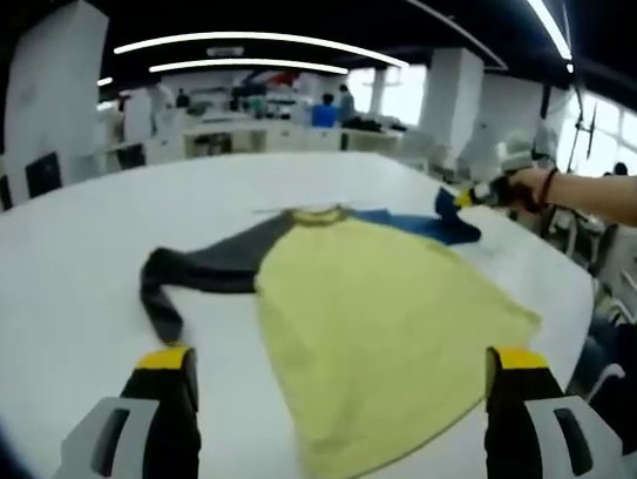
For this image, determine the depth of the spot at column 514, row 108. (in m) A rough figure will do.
3.15 m
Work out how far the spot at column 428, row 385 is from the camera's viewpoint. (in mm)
193 mm
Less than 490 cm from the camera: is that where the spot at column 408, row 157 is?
Yep
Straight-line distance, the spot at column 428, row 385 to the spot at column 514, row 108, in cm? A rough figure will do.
534 cm
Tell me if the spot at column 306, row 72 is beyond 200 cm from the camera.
Yep
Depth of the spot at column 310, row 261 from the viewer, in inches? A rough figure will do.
14 in
